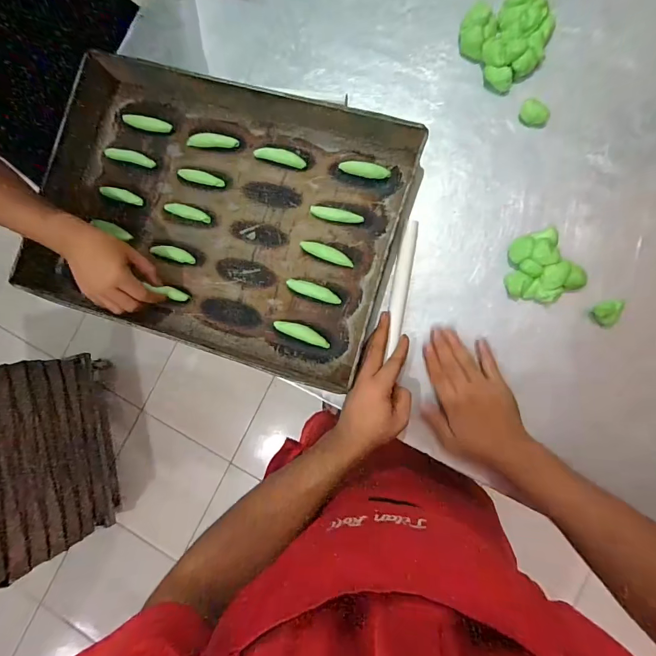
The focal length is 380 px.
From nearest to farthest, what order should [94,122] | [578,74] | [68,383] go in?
[578,74] < [94,122] < [68,383]

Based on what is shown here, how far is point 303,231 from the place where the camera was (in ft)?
1.838

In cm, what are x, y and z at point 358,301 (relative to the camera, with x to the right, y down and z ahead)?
(4.3, -3.7, 53.8)

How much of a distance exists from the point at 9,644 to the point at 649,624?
6.104ft

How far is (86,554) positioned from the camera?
139.8 centimetres

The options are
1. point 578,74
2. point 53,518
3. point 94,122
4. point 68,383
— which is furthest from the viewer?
point 68,383

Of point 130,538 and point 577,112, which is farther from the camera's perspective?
point 130,538

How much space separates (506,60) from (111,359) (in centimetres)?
139.3

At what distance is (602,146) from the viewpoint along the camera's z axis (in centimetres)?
51.5

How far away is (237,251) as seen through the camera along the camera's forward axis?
0.566 meters

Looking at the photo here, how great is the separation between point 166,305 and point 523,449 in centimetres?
49.6

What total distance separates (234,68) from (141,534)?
4.551ft

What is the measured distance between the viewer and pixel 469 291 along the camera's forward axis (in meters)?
0.536

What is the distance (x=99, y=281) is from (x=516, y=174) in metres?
0.577

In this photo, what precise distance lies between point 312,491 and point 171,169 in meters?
0.506

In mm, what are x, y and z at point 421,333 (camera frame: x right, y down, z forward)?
(127, 8, 523)

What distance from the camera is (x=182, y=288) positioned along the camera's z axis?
56.4cm

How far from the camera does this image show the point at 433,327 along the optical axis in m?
0.515

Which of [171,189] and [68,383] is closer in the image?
[171,189]

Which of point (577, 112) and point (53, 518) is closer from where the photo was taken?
point (577, 112)

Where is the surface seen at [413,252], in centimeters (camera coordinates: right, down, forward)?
(11.8, -10.4, 53.0)

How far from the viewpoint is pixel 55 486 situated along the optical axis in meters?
1.066

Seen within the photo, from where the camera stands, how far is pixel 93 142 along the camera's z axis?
1.906 feet
